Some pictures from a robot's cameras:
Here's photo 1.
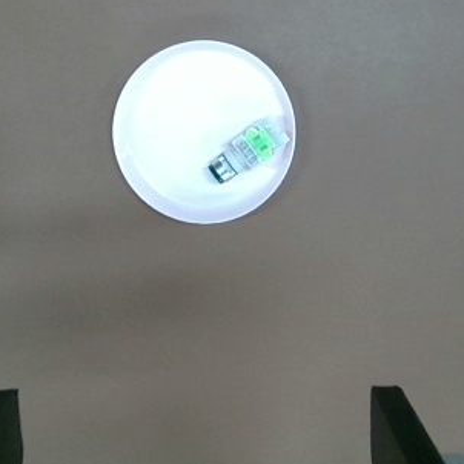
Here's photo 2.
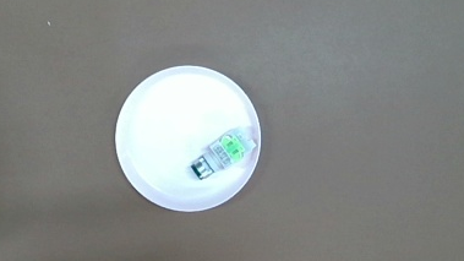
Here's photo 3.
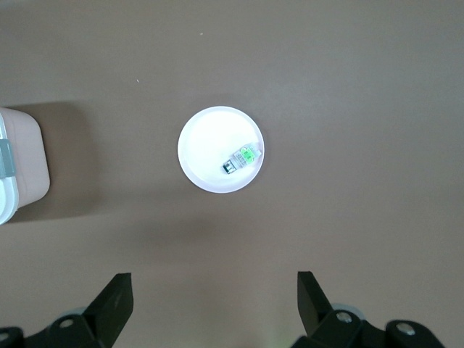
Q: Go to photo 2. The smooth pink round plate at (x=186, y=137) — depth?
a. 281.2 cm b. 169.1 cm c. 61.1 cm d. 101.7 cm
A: c
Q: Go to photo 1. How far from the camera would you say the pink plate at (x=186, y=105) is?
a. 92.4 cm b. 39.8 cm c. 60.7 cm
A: c
